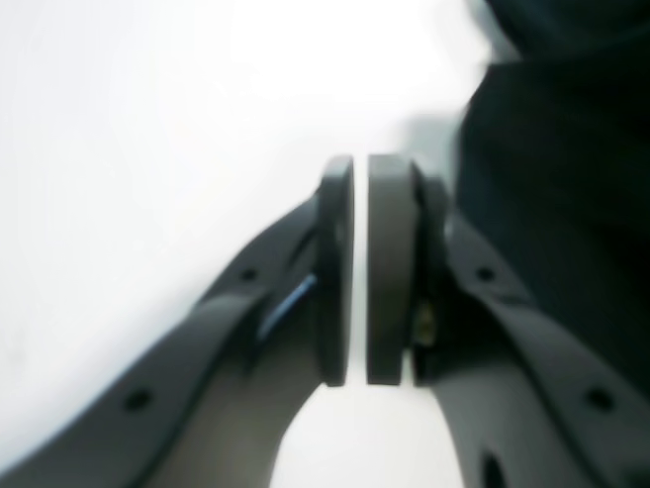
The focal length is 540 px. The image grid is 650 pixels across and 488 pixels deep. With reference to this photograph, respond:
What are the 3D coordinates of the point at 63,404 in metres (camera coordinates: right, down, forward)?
(-0.079, 0.049, 0.174)

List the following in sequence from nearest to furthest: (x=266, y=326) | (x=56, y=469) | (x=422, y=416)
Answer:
(x=56, y=469)
(x=266, y=326)
(x=422, y=416)

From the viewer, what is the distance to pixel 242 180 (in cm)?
18.1

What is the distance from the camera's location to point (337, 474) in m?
0.165

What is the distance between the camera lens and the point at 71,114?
0.618ft

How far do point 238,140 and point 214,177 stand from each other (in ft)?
0.050

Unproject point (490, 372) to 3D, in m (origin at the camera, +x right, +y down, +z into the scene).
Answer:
(0.024, 0.019, 0.077)

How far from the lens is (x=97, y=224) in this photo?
0.182 meters

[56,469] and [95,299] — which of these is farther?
[95,299]

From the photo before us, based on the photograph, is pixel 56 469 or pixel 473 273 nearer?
pixel 56 469

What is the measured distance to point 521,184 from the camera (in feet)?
0.559

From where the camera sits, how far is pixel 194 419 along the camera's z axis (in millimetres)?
63

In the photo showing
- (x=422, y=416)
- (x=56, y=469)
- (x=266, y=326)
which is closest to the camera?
(x=56, y=469)

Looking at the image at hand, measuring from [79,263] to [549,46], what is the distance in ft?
0.563

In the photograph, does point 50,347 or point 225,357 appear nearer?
point 225,357

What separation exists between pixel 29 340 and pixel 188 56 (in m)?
0.105

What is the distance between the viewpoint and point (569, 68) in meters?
0.172

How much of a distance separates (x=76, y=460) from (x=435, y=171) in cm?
14.1

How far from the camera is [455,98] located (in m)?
0.179

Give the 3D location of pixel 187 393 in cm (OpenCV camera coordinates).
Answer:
(-1.6, 1.7, 6.5)

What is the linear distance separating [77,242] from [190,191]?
3.9 cm

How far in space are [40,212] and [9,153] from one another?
0.077 feet

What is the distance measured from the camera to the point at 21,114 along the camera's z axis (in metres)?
0.190
